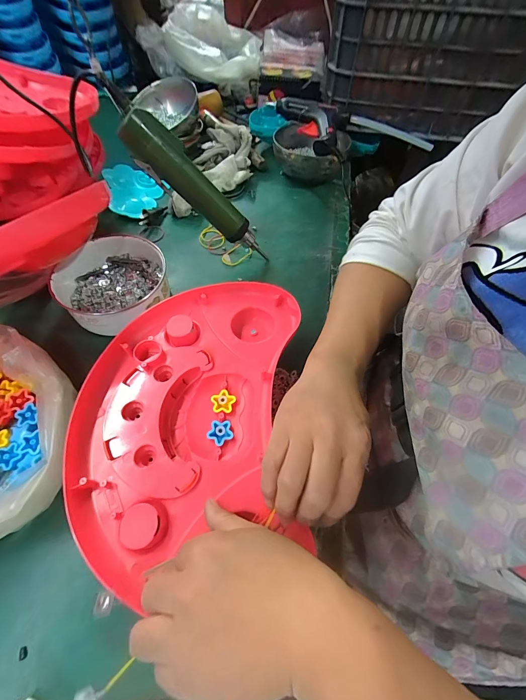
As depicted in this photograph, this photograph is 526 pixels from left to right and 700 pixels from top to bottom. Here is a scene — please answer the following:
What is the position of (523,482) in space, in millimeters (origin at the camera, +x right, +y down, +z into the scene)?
(137, 70, 158)

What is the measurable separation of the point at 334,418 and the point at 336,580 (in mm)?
98

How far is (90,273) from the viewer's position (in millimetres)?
434

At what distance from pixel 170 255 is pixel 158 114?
0.341 metres

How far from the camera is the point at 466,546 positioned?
17.9 cm

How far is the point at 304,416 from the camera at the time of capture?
23.8 centimetres

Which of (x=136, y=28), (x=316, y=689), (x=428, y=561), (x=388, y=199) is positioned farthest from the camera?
(x=136, y=28)

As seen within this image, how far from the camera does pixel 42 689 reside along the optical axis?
0.753 feet

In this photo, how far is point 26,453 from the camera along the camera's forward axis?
0.306 m

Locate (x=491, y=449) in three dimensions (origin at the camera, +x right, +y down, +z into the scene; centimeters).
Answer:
(13.2, 5.7, 17.4)

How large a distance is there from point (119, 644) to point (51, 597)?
0.242 ft

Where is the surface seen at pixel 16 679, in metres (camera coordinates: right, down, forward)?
(-0.190, 0.254, 0.232)

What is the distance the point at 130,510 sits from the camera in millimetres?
254

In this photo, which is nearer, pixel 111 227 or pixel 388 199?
pixel 388 199

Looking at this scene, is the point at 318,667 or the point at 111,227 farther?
the point at 111,227

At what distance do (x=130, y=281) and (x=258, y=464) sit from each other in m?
0.321

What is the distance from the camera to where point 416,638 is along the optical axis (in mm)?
289

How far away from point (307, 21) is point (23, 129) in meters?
0.709

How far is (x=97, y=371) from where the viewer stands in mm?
326

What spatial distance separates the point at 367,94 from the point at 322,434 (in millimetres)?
649

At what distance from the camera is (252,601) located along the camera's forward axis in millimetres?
166

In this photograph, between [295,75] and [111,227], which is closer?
[111,227]

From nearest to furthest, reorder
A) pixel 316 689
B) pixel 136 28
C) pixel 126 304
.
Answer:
pixel 316 689 → pixel 126 304 → pixel 136 28
